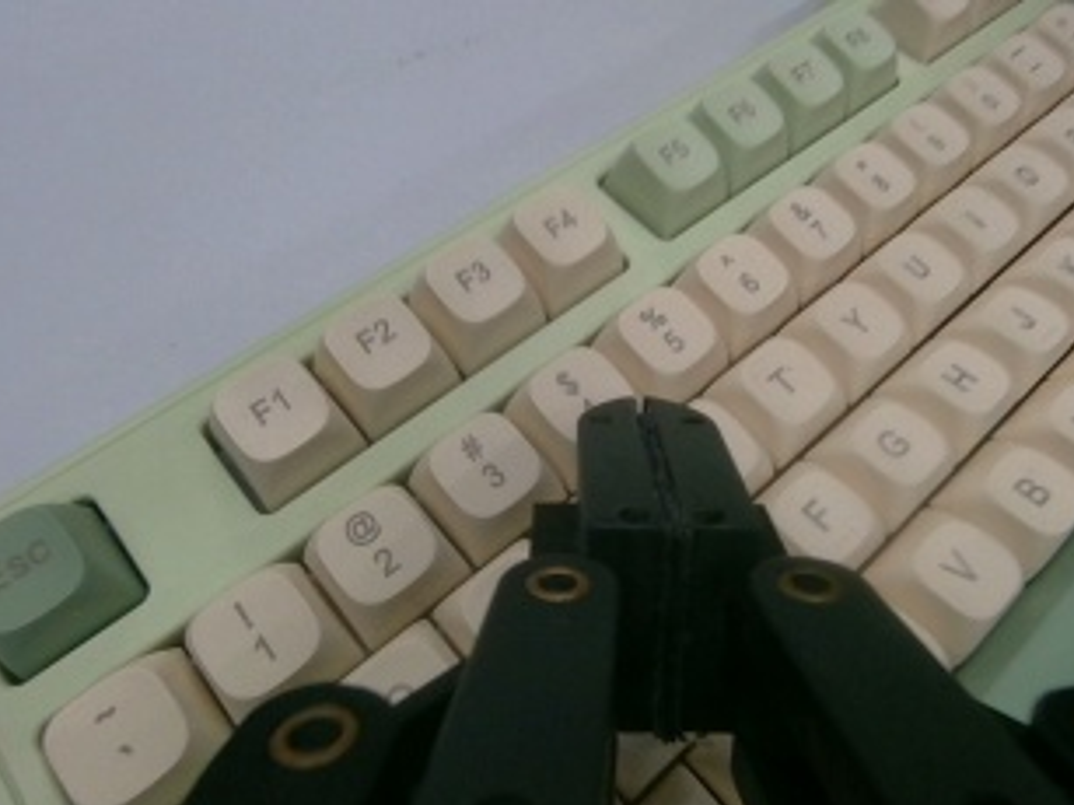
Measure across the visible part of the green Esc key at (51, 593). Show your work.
Real span ≈ 1.9 cm
Edge pixels: (3, 521), (83, 640)
Apparent span = √((83 - 3)² + (640 - 521)²) = 143 px
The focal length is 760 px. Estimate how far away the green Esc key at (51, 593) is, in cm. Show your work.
Depth = focal length · real span / apparent span = 760 · 1.9 / 143 = 10.1 cm
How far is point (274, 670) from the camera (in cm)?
9.7
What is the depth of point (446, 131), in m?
0.20
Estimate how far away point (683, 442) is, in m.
0.09
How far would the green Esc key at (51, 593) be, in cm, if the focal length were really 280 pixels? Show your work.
Depth = focal length · real span / apparent span = 280 · 1.9 / 143 = 3.7 cm
